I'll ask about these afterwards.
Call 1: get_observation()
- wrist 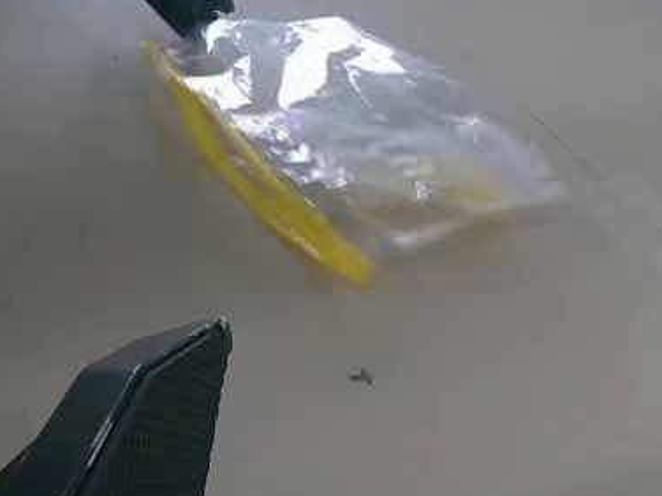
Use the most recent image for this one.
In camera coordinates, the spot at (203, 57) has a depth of 14.1 inches.
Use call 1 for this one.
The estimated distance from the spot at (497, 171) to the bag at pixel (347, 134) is 3.2 inches.
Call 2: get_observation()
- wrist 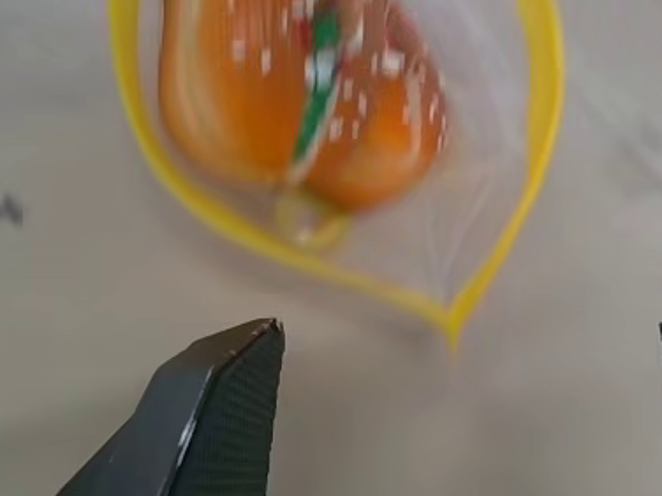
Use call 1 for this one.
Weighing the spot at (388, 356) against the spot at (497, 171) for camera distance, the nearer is the spot at (388, 356).
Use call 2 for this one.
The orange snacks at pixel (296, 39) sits 5.4 inches from the camera.
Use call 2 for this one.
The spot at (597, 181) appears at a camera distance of 9.1 inches.
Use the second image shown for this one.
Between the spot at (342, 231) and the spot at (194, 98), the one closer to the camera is the spot at (194, 98).
